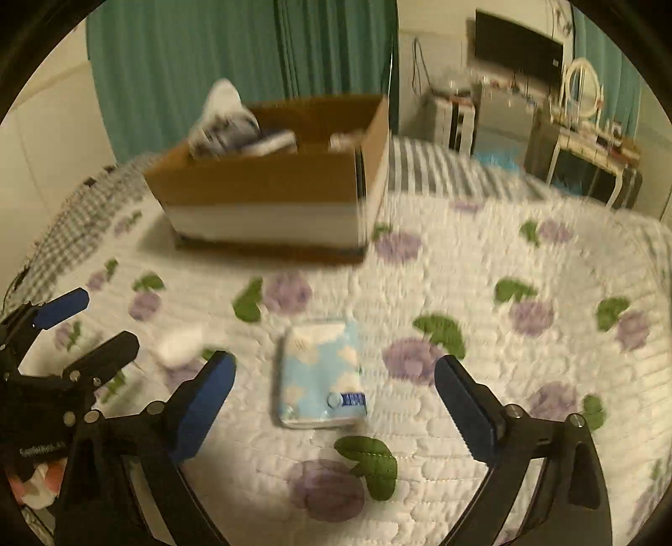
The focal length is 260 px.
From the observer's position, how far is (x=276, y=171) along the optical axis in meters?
0.16

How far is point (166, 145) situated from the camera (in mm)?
886

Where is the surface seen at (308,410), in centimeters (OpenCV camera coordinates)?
(-1.6, 7.7, 14.2)

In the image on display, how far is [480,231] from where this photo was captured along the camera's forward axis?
24.5 centimetres

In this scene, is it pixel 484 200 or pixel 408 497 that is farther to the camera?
pixel 484 200

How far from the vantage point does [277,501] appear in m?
0.11

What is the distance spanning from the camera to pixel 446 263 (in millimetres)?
227

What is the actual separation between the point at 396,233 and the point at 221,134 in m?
0.21

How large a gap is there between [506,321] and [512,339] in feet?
0.06

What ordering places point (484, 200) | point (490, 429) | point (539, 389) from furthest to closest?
point (484, 200) → point (539, 389) → point (490, 429)

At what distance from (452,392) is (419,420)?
70 mm

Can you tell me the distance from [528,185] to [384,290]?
33.4 centimetres

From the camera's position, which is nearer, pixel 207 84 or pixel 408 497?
pixel 408 497

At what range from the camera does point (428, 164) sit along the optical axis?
0.34 meters

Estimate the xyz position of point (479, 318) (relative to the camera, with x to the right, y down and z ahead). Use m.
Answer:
(0.118, 0.030, 0.188)

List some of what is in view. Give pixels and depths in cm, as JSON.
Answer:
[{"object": "tissue pack", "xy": [321, 374], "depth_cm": 15.6}, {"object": "white roll", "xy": [180, 345], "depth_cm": 19.7}]

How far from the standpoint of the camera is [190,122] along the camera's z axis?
3.172 feet

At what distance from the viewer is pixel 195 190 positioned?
19.1 centimetres
